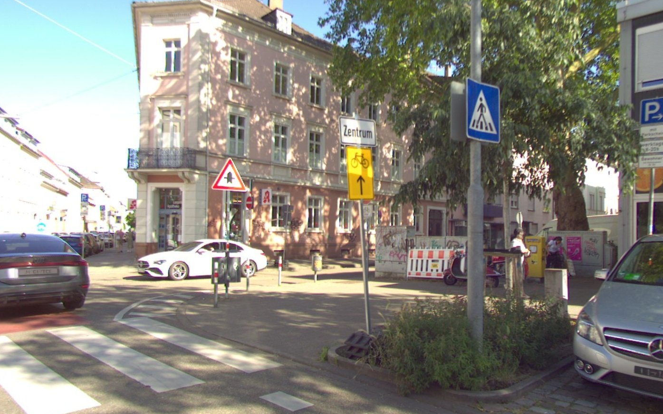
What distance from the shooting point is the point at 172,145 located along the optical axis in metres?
23.5

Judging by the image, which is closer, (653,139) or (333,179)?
(653,139)

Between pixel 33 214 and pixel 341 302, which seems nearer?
pixel 341 302

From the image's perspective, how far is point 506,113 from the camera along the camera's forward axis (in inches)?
196

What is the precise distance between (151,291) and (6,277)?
6.58 m

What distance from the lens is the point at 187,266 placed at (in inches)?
650

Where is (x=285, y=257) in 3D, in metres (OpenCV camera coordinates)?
(-2.46, 2.71, 26.18)

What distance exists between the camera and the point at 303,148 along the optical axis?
1077 inches

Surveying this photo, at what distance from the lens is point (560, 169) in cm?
679

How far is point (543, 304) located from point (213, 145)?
20.1 m

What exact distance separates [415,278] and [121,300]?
8.54m

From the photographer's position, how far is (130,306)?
10759mm

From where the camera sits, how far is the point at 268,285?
56.0 ft

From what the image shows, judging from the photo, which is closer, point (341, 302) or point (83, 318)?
point (83, 318)

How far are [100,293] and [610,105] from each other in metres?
9.26

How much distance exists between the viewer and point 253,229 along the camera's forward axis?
2479 centimetres

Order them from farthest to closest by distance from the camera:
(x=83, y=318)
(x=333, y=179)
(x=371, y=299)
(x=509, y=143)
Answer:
(x=333, y=179) > (x=371, y=299) > (x=83, y=318) > (x=509, y=143)

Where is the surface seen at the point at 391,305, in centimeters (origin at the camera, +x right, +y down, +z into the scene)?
(137, 216, 1058)

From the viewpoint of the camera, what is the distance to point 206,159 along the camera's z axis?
2304 cm

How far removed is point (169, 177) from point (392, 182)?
15.6 m

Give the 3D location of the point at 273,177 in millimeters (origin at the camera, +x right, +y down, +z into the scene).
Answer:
(-3041, -1547, 25811)

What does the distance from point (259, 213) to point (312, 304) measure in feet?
48.1

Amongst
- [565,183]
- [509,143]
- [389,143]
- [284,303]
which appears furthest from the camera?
[389,143]
